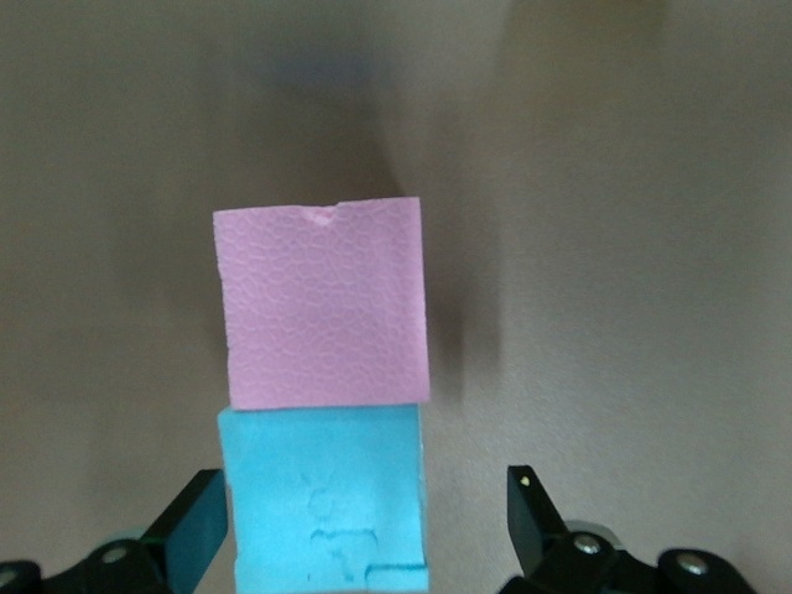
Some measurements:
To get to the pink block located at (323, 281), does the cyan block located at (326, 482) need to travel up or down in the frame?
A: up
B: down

A

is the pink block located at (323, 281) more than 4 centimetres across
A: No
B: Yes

B

